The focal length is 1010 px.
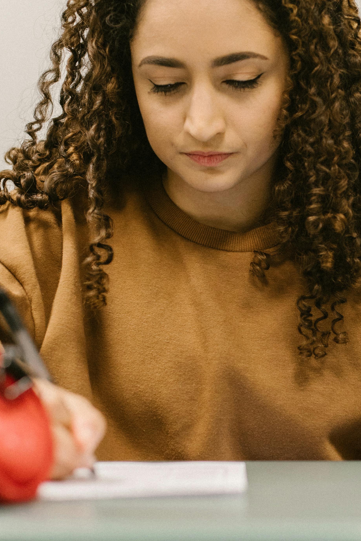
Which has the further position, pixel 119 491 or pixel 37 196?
pixel 37 196

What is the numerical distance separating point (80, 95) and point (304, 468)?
1.99ft

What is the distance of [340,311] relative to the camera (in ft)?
3.53

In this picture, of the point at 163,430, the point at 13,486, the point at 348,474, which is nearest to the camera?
the point at 13,486

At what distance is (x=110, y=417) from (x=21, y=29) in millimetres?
1161

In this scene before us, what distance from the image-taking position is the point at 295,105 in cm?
112

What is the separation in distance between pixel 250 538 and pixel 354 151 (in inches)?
31.3

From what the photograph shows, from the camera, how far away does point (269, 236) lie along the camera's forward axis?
43.8 inches

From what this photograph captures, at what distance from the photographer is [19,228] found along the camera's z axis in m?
1.08

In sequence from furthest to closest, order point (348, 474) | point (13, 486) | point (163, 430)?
point (163, 430)
point (348, 474)
point (13, 486)

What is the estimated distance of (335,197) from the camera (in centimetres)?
109

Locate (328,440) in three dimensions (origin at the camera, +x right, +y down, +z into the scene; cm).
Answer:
(15, 17, 103)

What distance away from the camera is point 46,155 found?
1.17 metres

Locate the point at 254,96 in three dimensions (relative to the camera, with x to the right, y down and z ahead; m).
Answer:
(0.08, -0.19, 1.07)

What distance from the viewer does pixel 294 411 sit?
40.2 inches

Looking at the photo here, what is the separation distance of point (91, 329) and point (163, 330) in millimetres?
80

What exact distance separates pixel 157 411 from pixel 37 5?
1.22 m

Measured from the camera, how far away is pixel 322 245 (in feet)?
3.54

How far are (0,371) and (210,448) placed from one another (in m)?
0.50

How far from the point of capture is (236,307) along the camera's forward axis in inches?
42.2

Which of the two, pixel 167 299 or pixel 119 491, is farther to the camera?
pixel 167 299

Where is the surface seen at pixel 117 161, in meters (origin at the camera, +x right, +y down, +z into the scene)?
(-0.07, -0.12, 1.15)

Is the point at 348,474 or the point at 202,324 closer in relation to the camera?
the point at 348,474
